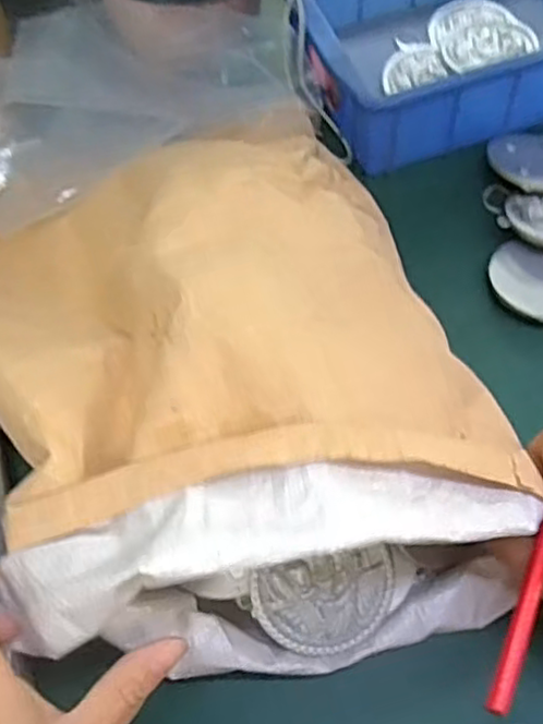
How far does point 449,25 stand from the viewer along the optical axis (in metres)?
0.62

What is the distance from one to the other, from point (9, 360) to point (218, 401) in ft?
0.36

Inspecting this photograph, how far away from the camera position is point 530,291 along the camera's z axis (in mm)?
487

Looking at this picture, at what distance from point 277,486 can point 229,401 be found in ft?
0.17

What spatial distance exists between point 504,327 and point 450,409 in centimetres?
14.1

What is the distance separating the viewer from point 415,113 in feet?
1.71

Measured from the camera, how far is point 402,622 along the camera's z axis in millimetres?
369

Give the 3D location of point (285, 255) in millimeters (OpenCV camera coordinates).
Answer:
(7, -53, 388)

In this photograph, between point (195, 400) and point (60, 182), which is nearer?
point (195, 400)

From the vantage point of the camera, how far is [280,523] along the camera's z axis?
282 millimetres

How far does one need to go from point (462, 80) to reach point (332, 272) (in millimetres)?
224

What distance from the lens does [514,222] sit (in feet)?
1.67

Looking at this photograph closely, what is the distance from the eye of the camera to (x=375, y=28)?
2.098 feet

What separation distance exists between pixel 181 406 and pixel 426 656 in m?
0.18

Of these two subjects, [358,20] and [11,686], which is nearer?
[11,686]

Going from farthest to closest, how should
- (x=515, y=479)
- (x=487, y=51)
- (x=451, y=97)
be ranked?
(x=487, y=51) → (x=451, y=97) → (x=515, y=479)

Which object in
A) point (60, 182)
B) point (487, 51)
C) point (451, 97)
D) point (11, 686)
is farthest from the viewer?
point (487, 51)

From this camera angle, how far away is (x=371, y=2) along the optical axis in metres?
0.63

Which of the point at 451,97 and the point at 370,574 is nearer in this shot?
the point at 370,574

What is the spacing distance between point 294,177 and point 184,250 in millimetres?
106

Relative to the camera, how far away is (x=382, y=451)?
11.90 inches

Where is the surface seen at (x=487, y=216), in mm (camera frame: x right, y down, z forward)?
(154, -102, 530)

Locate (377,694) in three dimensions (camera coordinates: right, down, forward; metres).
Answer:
(0.054, 0.170, 0.359)
